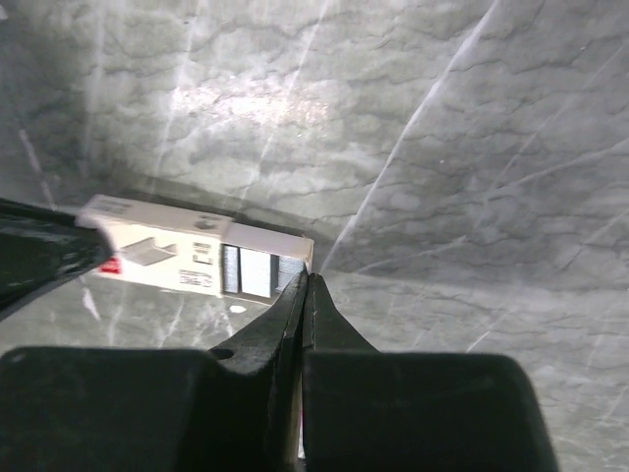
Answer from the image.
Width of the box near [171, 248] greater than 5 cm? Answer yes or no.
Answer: No.
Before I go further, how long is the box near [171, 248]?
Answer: ~7.4 cm.
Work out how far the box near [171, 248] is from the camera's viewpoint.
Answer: ~14.6 cm.
